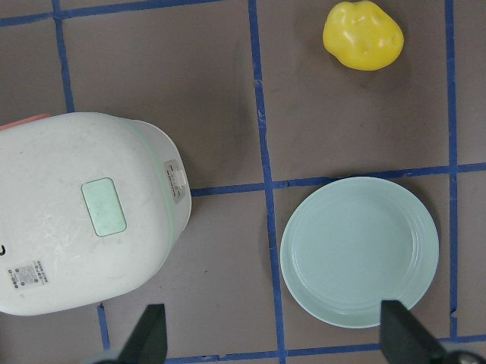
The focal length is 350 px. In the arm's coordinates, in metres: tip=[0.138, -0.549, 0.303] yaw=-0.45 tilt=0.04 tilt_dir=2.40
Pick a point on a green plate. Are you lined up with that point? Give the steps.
Green plate: at (360, 246)
Spot straight below the gripper: (263, 206)
Gap right in the image ≈ 0.127 m
Gap up in the image ≈ -0.053 m
Image right, in the arm's axes = (cos(yaw), sin(yaw)) = (cos(-0.45), sin(-0.45)) = (0.900, -0.435)
Image up, in the arm's axes = (-sin(yaw), cos(yaw)) = (0.435, 0.900)
Move = gap right × image right + gap up × image up = 0.127 × (0.900, -0.435) + (-0.053) × (0.435, 0.900) = (0.091, -0.103) m
Goal = tip + move = (0.138, -0.549) + (0.091, -0.103) = (0.229, -0.652) m
Distance to move = √(0.091² + (-0.103)²) = 0.137 m
Lined up (within 0.02 m)? 0.137 ≥ 0.02, so no
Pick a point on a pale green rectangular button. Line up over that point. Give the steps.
Pale green rectangular button: at (100, 193)
Spot straight below the gripper: (263, 206)
Gap right in the image ≈ -0.131 m
Gap up in the image ≈ 0.041 m
Image right, in the arm's axes = (cos(yaw), sin(yaw)) = (cos(-0.45), sin(-0.45)) = (0.900, -0.435)
Image up, in the arm's axes = (-sin(yaw), cos(yaw)) = (0.435, 0.900)
Move = gap right × image right + gap up × image up = -0.131 × (0.900, -0.435) + 0.041 × (0.435, 0.900) = (-0.100, 0.094) m
Goal = tip + move = (0.138, -0.549) + (-0.100, 0.094) = (0.038, -0.455) m
Distance to move = √((-0.100)² + 0.094²) = 0.137 m
Lined up before the move (within 0.02 m)? 0.137 ≥ 0.02, so no
